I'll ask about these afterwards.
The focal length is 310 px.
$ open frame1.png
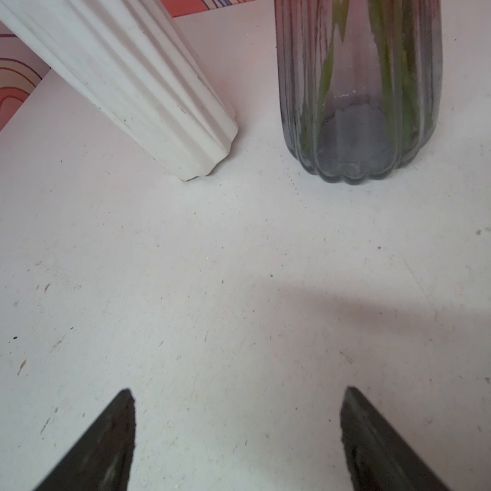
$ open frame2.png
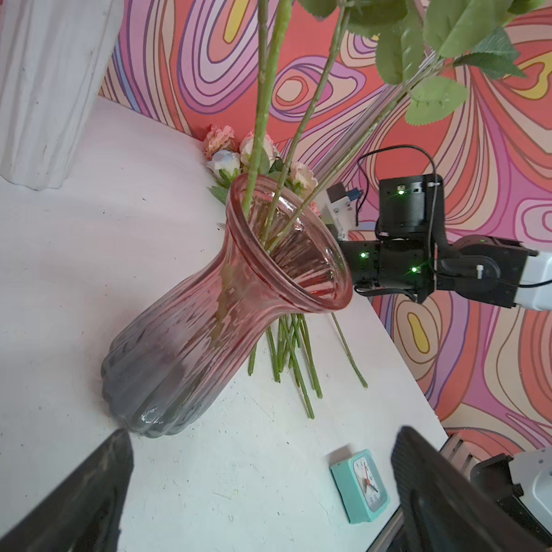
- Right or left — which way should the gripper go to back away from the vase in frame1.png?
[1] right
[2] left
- [2] left
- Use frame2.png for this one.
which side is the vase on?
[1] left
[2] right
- [1] left
